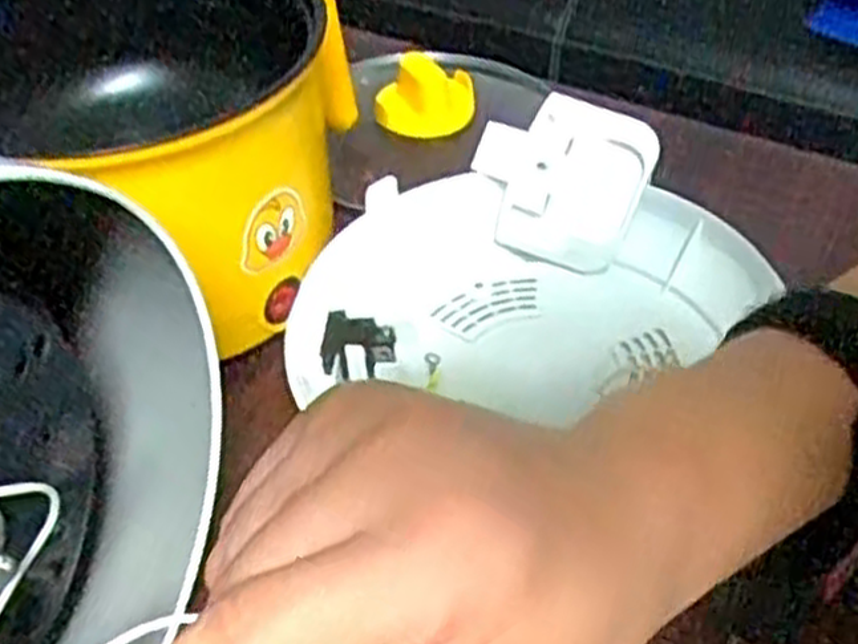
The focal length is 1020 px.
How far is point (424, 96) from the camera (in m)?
0.55
